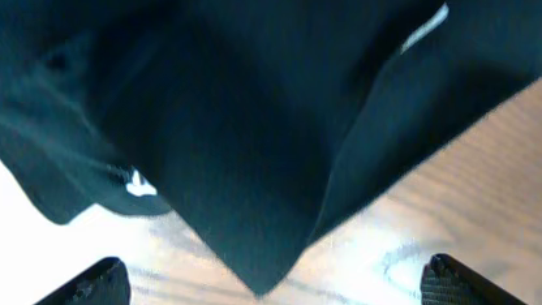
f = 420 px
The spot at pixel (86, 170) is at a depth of 12.6 cm.
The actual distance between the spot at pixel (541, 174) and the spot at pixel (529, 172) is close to 1.1 cm.
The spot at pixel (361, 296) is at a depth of 28.5 cm.
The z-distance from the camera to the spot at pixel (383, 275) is 27.9 cm.
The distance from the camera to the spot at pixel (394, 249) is 26.8 cm.
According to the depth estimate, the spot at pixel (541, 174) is 26.8 cm from the camera.
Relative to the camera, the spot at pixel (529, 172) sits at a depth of 26.4 cm.
